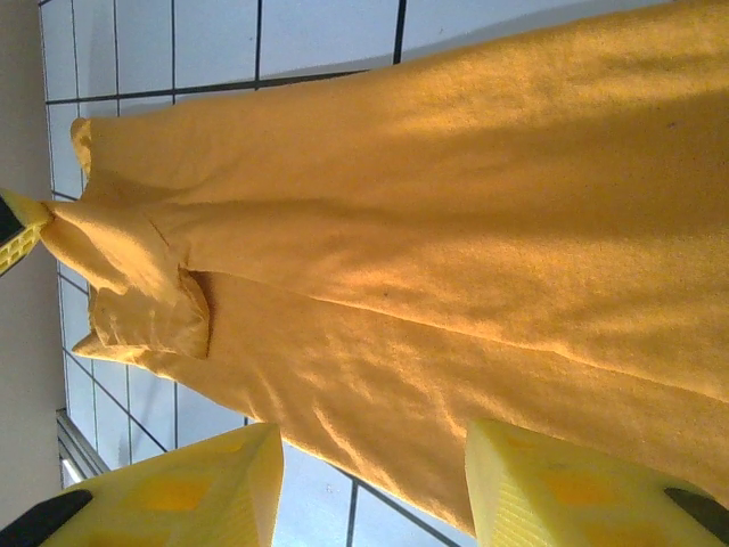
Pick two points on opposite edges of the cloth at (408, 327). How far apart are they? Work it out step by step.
Real span ≈ 19.0 cm
Edges: (380, 71), (429, 510)
Apparent span = √((429 − 380)² + (510 − 71)²) = 442 px
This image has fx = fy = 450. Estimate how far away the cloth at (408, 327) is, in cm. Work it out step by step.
Distance from the camera = focal length × real span / apparent span = 450 × 19.0 / 442 = 19.3 cm
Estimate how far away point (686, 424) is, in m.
0.133
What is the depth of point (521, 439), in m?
0.080
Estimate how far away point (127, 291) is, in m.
0.370
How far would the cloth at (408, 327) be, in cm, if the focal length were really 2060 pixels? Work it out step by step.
Distance from the camera = focal length × real span / apparent span = 2060 × 19.0 / 442 = 88.6 cm
